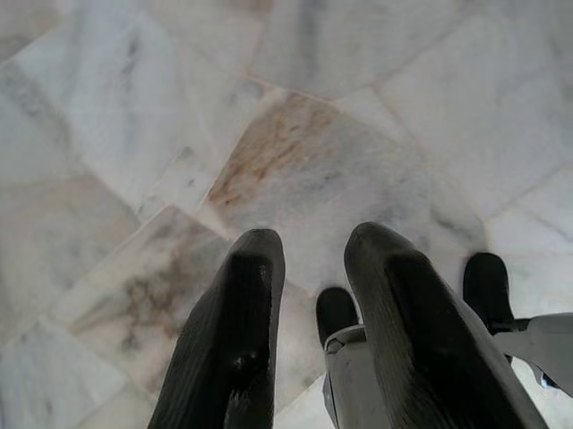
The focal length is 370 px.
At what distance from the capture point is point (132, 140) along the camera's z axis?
28.73 inches

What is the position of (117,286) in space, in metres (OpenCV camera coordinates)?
(-0.340, 0.136, 0.710)

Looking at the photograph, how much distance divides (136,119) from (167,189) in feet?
0.539

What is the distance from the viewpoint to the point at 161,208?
71.1 centimetres

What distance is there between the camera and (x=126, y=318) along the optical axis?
2.306 feet

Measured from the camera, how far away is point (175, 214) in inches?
27.84

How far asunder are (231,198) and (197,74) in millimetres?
264

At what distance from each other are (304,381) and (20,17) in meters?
1.031

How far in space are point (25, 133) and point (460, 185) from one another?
91.8cm

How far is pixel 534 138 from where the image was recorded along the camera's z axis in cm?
65.5

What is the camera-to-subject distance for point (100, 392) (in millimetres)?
697

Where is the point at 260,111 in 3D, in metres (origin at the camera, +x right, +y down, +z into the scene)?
(-0.060, -0.206, 0.704)

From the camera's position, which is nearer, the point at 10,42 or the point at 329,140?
the point at 329,140

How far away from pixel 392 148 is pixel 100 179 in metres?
0.581

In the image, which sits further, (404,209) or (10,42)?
(10,42)

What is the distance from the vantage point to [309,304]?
0.669m

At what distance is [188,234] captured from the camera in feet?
2.302

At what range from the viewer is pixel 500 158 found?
657 mm

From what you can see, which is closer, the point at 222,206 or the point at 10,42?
the point at 222,206

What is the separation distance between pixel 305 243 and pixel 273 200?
0.101m

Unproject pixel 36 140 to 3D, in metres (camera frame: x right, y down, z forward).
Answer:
(-0.559, -0.169, 0.789)
